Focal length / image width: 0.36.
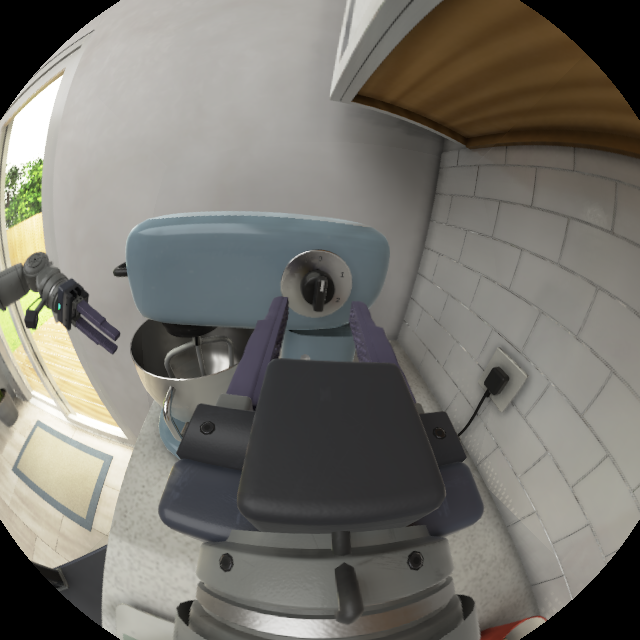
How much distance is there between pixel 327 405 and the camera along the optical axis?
3.9 centimetres

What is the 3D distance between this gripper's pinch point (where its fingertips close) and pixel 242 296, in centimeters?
8.6

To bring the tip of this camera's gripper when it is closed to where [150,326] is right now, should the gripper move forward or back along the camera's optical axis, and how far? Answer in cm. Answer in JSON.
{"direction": "forward", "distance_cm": 12.8}

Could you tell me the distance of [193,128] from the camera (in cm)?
33.4

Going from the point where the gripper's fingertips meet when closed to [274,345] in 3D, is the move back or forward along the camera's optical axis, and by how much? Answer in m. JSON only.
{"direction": "back", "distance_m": 0.059}

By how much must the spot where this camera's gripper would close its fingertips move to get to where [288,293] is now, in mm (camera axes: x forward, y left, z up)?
(45, 30, 17)

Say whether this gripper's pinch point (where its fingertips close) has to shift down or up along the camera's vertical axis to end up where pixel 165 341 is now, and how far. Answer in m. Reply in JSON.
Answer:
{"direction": "down", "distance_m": 0.046}

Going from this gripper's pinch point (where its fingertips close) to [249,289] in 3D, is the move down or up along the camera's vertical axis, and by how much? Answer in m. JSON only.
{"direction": "up", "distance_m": 0.021}

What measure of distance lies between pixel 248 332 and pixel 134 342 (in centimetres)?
19.4

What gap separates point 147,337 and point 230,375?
18.5 cm

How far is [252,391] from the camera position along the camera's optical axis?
0.080m

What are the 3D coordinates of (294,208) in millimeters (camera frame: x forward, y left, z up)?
(477, 59, 256)

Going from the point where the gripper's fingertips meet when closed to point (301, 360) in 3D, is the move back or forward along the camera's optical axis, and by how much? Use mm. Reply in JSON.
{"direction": "back", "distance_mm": 118}

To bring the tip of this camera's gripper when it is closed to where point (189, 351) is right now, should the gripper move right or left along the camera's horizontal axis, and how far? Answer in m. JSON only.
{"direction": "left", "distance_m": 0.248}

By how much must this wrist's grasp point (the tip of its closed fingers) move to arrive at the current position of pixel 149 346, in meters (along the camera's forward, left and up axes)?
(0.128, 0.278, -0.051)

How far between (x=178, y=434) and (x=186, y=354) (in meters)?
0.209

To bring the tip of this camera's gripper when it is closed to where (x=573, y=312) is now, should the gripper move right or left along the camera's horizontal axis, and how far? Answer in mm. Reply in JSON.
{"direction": "right", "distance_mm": 349}

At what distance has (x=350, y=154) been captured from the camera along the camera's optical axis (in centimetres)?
42.5

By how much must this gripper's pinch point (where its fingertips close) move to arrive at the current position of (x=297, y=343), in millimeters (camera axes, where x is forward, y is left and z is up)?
(89, 25, -35)

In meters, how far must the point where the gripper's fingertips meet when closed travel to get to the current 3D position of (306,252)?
0.060
